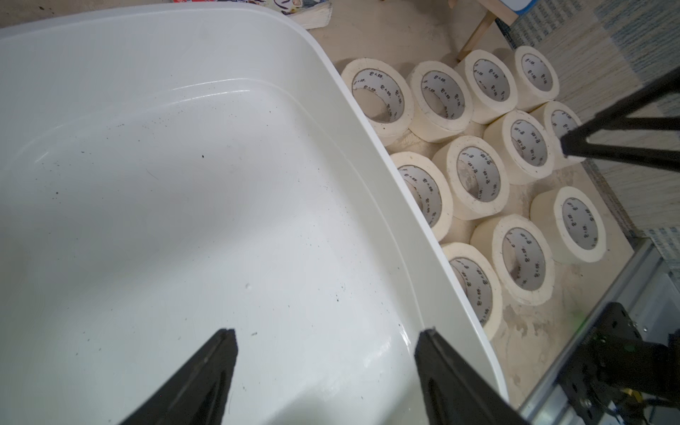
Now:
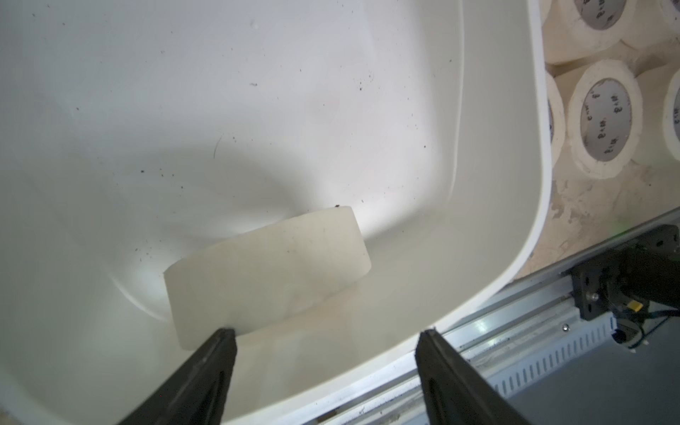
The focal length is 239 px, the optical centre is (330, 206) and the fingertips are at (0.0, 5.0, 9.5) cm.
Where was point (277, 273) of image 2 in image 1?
out of view
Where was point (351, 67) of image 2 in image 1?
[327, 287]
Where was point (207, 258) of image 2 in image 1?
out of view
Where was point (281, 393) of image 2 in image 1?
out of view
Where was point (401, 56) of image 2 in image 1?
[361, 264]
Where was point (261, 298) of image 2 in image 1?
out of view
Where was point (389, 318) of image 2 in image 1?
out of view
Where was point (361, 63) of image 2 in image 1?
[335, 280]
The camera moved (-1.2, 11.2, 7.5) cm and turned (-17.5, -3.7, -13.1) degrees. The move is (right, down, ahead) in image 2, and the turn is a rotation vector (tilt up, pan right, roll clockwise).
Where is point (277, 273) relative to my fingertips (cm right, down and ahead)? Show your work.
In image 1: out of view, so can't triangulate
Estimated depth ≈ 10.6 cm
Right of the camera ≈ -2.3 cm
Down from the camera ≈ 2.8 cm
From the fingertips = (right, down, depth) - fingertips = (-2.3, 2.8, 10.6) - (0.0, 5.0, 9.5) = (-2.3, -2.2, 1.1) cm
Between the fingers? no
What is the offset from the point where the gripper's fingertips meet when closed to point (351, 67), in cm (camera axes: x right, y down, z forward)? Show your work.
In image 1: (327, 287)
Lens distortion: small, but non-square pixels can throw off triangulation
Estimated depth ≈ 20.2 cm
Right of the camera ≈ 1.8 cm
Down from the camera ≈ -11.0 cm
From the fingertips = (right, down, depth) - fingertips = (1.8, -11.0, 20.2) - (0.0, 5.0, 9.5) = (1.8, -16.0, 10.7) cm
Between the fingers? no
